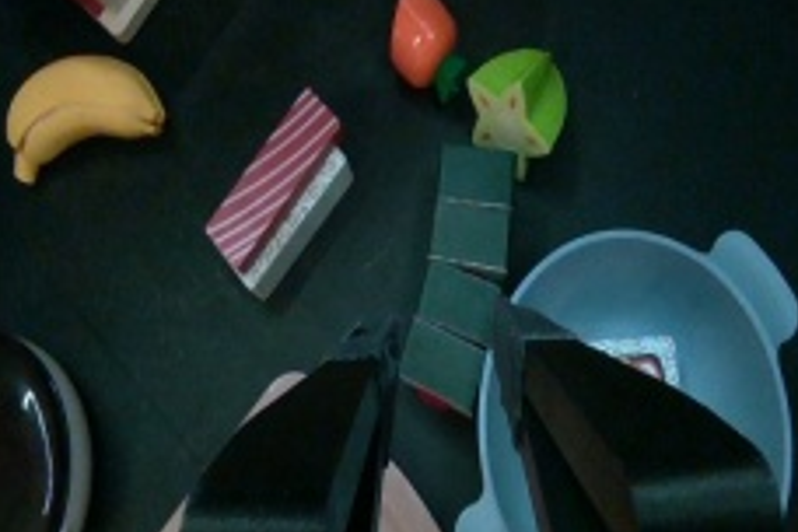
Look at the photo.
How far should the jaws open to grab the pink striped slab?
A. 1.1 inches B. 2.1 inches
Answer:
A. 1.1 inches
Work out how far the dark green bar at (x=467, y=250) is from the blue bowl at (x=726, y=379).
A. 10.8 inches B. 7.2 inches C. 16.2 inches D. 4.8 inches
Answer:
D. 4.8 inches
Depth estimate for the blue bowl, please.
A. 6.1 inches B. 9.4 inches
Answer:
B. 9.4 inches
